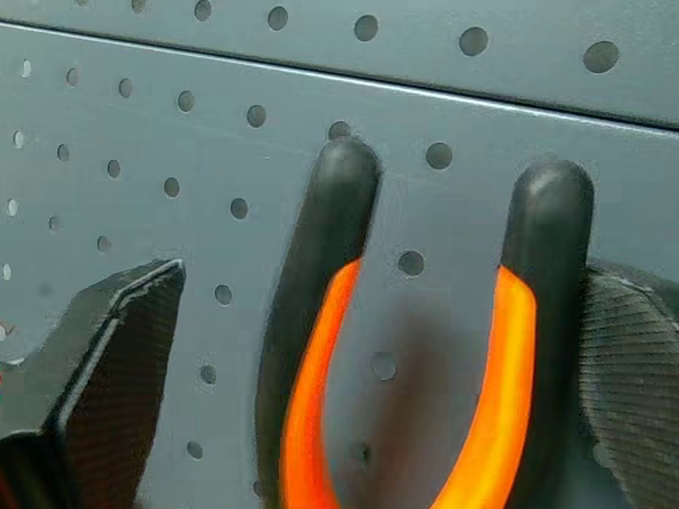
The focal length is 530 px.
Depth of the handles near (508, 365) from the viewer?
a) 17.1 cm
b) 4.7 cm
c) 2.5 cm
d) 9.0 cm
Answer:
d) 9.0 cm
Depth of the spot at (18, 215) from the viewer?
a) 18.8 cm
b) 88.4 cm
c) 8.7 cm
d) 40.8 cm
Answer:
a) 18.8 cm
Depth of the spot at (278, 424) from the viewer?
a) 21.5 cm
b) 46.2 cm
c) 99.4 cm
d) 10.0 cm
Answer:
d) 10.0 cm
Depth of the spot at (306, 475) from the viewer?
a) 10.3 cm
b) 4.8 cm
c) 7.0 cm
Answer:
a) 10.3 cm
